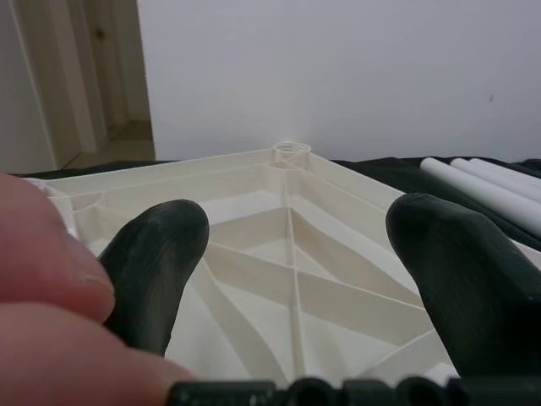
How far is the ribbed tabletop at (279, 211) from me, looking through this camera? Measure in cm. 35.1 centimeters
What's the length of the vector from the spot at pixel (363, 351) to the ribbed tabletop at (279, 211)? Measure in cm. 17.6 centimeters
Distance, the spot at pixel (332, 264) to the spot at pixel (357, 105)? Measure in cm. 37.7 centimeters
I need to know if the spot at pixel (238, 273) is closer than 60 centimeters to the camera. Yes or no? Yes
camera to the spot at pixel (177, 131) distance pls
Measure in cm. 52.9 centimeters
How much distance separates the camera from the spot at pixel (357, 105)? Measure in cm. 58.2 centimeters
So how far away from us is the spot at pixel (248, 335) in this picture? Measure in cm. 19.5 centimeters
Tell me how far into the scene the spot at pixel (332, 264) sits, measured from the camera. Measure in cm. 28.7 centimeters
